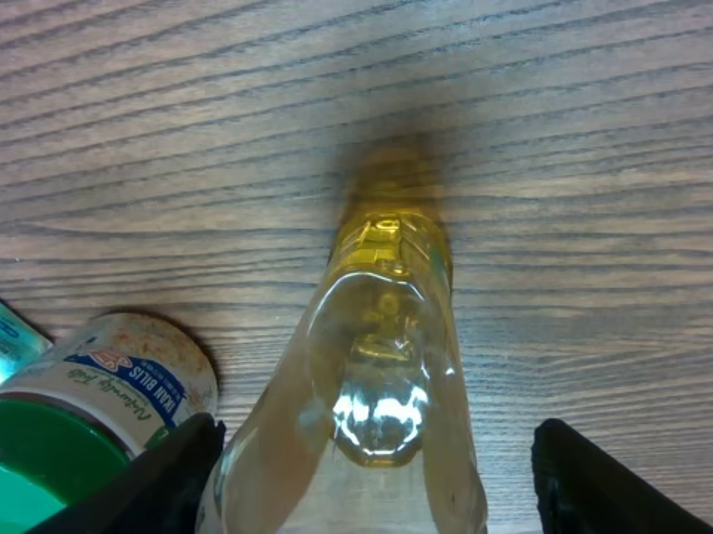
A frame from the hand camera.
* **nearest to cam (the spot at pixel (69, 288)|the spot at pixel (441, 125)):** the spot at pixel (441, 125)
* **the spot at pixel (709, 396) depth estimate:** 7 in
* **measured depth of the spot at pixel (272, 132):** 7 in
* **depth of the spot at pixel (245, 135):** 7 in
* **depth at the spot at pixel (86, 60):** 7 in
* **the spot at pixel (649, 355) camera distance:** 7 in
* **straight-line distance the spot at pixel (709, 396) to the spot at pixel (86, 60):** 11 in
